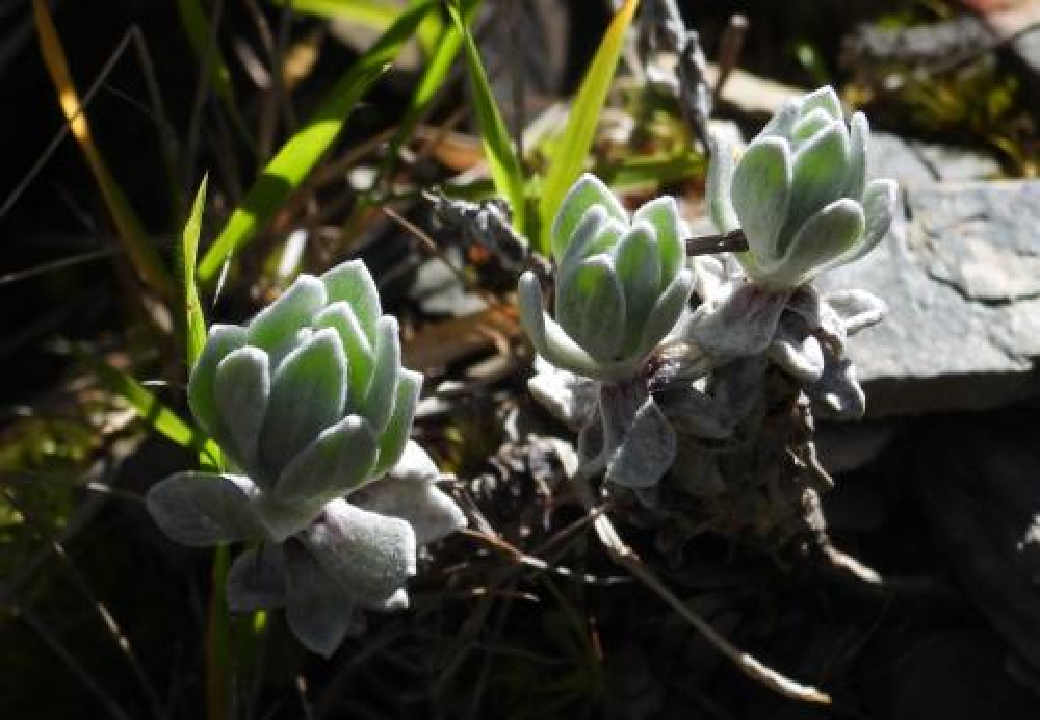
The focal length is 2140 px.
The dead stick located at 685,610 — real length? Answer in millimetres. around 40 millimeters
Determine the physical width of the woolly plant rosette located at 310,458. Answer in millimetres. roughly 37 millimeters
Tell me the distance from the viewpoint to the green grass blade located at 190,279. Answer in millimetres. 223 millimeters or so.
